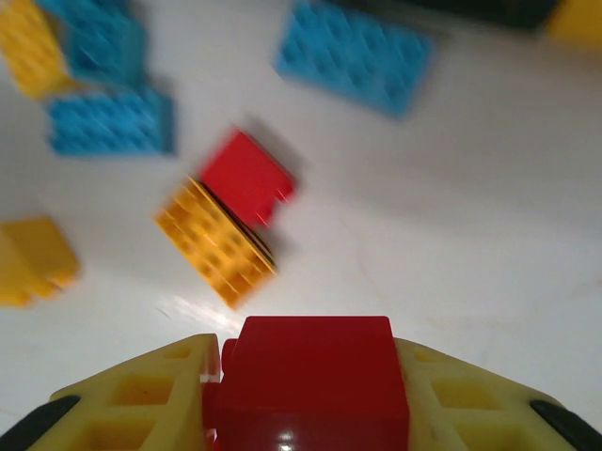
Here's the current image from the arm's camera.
<question>Moving straight at a fixed speed, which of the red block @ column 310, row 384 or the small yellow block @ column 30, row 47 would take the camera fewer seconds to touch?</question>
<answer>the red block</answer>
<question>If the image were displayed upside down on a monitor, which of the small yellow block @ column 30, row 47 or the red lego @ column 243, row 176 would a viewer see further up the screen?</question>
<answer>the red lego</answer>
<question>For the small yellow block @ column 30, row 47 to be kept by the crop, which half of the frame should be trimmed off, right or left?</question>
<answer>right</answer>
<question>If the camera's view of one object were obstructed by the other after lining them up, which would be doing the obstructing, the red block @ column 310, row 384 or the red lego @ column 243, row 176?</question>
<answer>the red block</answer>
<question>The arm nudges the small yellow block @ column 30, row 47 directly toward the red block @ column 310, row 384. In which image direction does the small yellow block @ column 30, row 47 move, left or right?</question>
<answer>right</answer>
